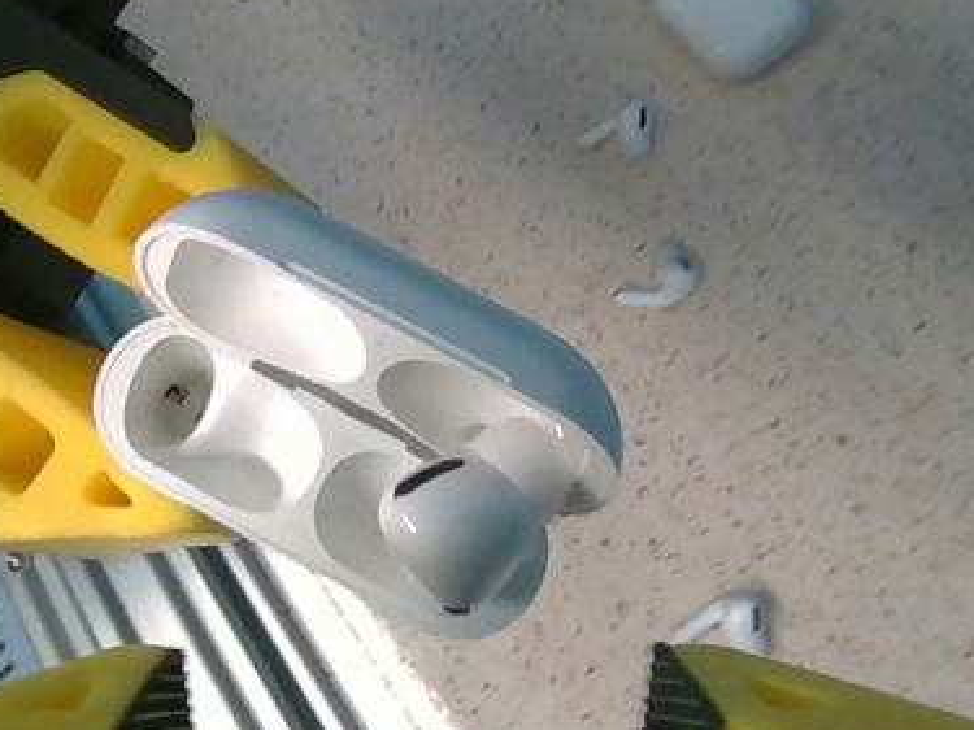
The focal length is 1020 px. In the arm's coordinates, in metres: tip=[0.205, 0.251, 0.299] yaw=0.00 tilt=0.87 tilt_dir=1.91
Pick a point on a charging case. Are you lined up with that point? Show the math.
Charging case: pixel (307, 365)
Where the gripper would land if lowered vertically: (730, 685)
Gap right in the picture ≈ -0.016 m
Gap up in the picture ≈ 0.036 m
Picture right, in the arm's axes = (cos(yaw), sin(yaw)) = (cos(0.00), sin(0.00)) = (1.000, 0.000)
Picture up, in the arm's axes = (-sin(yaw), cos(yaw)) = (0.000, 1.000)
Move = gap right · picture right + gap up · picture up = -0.016 · (1.000, 0.000) + 0.036 · (0.000, 1.000) = (-0.016, 0.036) m
Goal = tip + move = (0.205, 0.251) + (-0.016, 0.036) = (0.189, 0.287) m
Distance to move = √((-0.016)² + 0.036²) = 0.039 m
Lined up (within 0.02 m)? 0.039 ≥ 0.02, so no
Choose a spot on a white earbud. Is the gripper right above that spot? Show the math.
White earbud: pixel (741, 616)
Where the gripper would land if lowered vertically: (730, 685)
Gap right in the picture ≈ 0.007 m
Gap up in the picture ≈ 0.021 m
Picture right, in the arm's axes = (cos(yaw), sin(yaw)) = (cos(0.00), sin(0.00)) = (1.000, 0.000)
Picture up, in the arm's axes = (-sin(yaw), cos(yaw)) = (0.000, 1.000)
Move = gap right · picture right + gap up · picture up = 0.007 · (1.000, 0.000) + 0.021 · (0.000, 1.000) = (0.007, 0.021) m
Goal = tip + move = (0.205, 0.251) + (0.007, 0.021) = (0.212, 0.272) m
Distance to move = √(0.007² + 0.021²) = 0.022 m
Lined up (within 0.02 m)? 0.022 ≥ 0.02, so no
